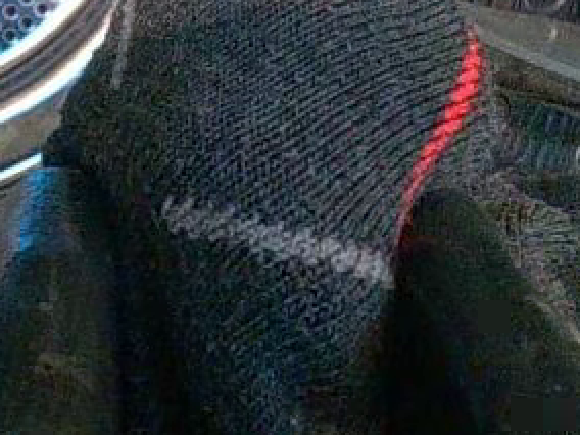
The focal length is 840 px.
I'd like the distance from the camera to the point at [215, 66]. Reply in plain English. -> Measured from the camera, the point at [215, 66] is 0.072 meters away.
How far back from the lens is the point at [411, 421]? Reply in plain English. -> In camera coordinates, the point at [411, 421] has a depth of 0.074 meters.
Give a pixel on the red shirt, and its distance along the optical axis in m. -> I can't spot any red shirt.
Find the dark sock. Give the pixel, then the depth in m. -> [293, 58], 0.073 meters
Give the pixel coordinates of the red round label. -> I don't see a red round label.
